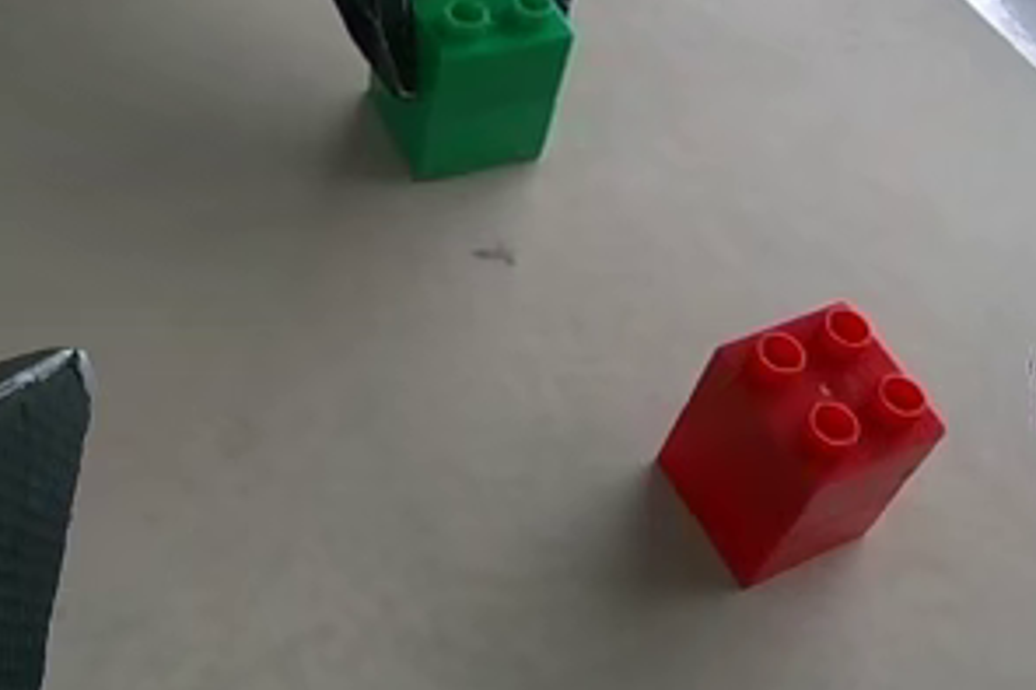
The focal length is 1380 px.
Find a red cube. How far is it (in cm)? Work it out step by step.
Location: (799, 436)
Opposite edges: (690, 510), (901, 366)
Apparent size = sqrt((901 - 690)**2 + (510 - 366)**2) = 255 px
Actual size ~ 4.6 cm
Distance = focal length * actual size / apparent size = 1380 * 4.6 / 255 = 24.9 cm
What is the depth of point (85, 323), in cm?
25.2
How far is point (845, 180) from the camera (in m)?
0.326
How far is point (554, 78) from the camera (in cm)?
29.5
